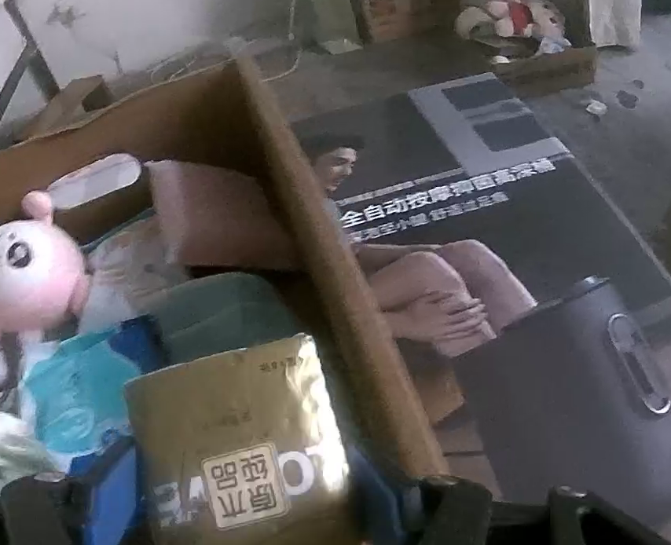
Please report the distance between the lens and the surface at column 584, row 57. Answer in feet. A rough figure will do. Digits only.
4
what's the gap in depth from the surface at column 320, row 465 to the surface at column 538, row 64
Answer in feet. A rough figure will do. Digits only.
4
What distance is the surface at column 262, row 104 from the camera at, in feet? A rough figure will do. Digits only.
1
